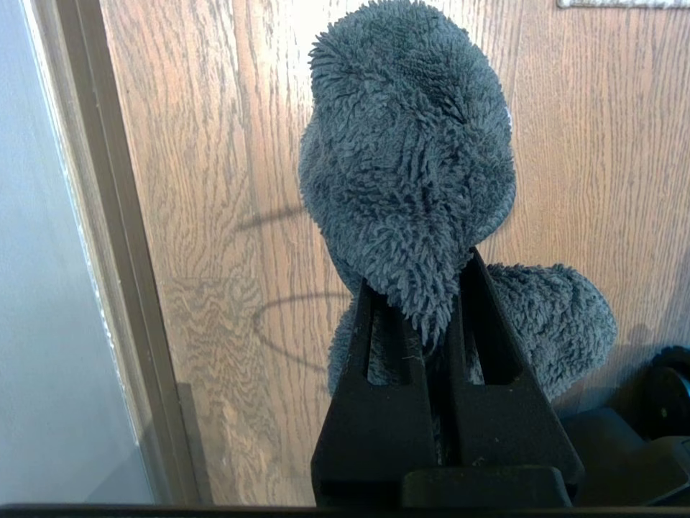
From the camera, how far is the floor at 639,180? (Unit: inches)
17.8 in
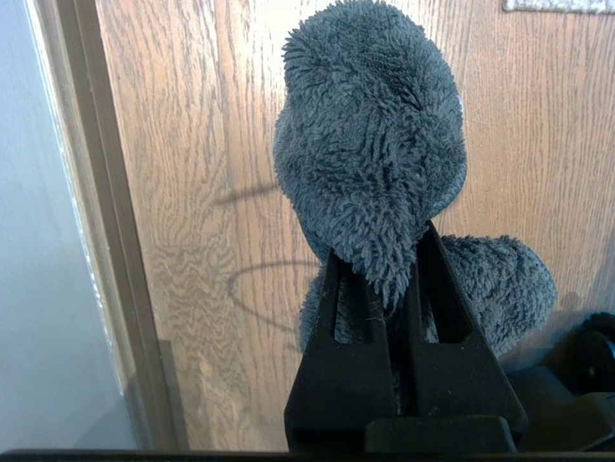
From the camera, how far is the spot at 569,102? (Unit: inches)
16.7 in
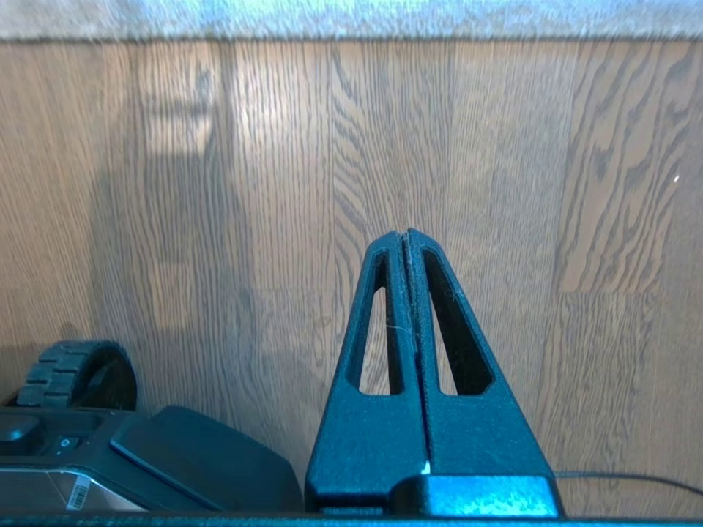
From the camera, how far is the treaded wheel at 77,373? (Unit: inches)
18.8 in
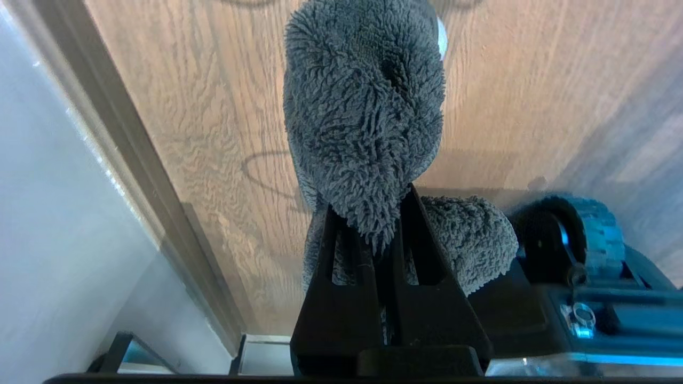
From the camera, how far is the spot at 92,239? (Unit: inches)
15.6 in
